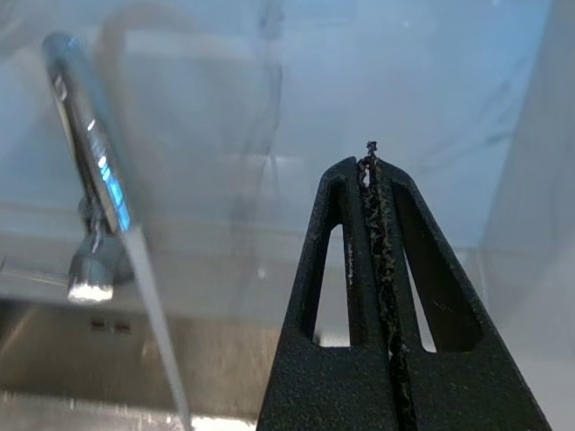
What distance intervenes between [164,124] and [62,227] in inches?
8.67

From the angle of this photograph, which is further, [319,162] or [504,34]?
[319,162]

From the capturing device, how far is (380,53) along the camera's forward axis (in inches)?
20.29

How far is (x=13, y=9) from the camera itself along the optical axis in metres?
0.581

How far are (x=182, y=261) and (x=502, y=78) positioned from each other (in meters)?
0.420

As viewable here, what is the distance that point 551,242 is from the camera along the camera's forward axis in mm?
409

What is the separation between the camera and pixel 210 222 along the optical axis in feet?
2.262

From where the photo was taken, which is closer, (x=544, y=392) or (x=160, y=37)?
(x=544, y=392)

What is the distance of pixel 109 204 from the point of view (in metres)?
0.618

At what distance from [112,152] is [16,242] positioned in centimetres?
21.2

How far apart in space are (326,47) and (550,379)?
336 mm

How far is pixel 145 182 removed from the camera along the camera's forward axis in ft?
2.206

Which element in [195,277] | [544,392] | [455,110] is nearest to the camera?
[544,392]

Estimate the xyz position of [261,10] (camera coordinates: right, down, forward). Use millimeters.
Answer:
(-25, -188, 515)

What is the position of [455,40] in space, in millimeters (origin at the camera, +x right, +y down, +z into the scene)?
(149, -155, 493)

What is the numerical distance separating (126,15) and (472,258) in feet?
1.453

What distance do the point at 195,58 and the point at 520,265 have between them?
0.360 m

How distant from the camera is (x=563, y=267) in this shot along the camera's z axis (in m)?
0.382

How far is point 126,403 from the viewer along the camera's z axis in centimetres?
75.3

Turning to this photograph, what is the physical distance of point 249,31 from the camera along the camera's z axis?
0.530m

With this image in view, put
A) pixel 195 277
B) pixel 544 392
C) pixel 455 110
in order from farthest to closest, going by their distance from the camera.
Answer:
pixel 195 277 > pixel 455 110 > pixel 544 392

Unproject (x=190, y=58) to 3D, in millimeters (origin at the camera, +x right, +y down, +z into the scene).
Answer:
(-97, -156, 561)
